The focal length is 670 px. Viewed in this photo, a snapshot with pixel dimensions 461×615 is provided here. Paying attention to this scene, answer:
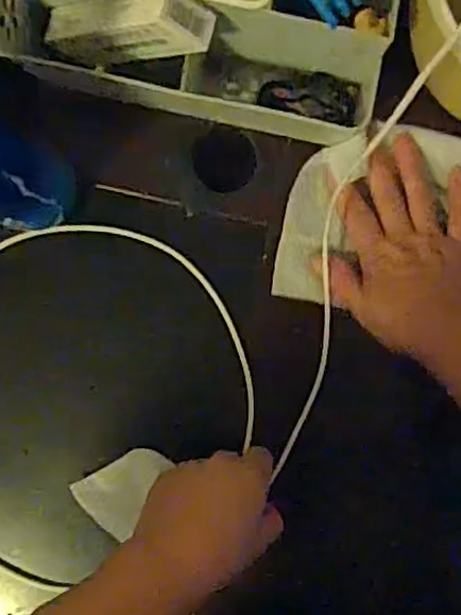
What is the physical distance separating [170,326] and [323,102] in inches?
8.61

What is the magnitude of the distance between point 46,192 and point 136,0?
144mm

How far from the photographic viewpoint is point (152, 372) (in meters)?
0.573

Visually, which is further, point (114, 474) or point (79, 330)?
point (79, 330)

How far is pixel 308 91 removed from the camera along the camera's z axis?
475 millimetres

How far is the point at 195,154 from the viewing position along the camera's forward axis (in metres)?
0.490

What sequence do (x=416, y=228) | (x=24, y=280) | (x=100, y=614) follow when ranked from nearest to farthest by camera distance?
(x=100, y=614), (x=416, y=228), (x=24, y=280)

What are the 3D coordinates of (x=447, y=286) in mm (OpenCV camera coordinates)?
(152, -15, 456)

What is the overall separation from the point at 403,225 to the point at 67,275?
267 millimetres

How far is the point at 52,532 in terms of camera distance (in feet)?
1.803

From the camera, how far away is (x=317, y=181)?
478 millimetres

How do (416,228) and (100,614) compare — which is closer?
(100,614)

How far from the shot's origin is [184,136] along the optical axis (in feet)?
1.600

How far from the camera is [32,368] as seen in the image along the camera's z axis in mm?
556

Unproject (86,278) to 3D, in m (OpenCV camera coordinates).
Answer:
(-0.112, -0.021, 0.565)

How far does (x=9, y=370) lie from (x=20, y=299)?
5.6cm

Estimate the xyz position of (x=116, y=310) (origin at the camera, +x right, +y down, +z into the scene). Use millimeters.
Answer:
(-91, 4, 569)

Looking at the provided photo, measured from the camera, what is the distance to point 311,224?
1.586ft

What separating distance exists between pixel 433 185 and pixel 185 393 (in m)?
0.262

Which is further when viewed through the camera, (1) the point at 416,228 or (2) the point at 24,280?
(2) the point at 24,280

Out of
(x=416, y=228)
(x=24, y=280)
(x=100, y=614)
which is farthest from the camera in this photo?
(x=24, y=280)

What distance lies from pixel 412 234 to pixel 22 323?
308mm

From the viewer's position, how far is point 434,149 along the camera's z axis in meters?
0.476
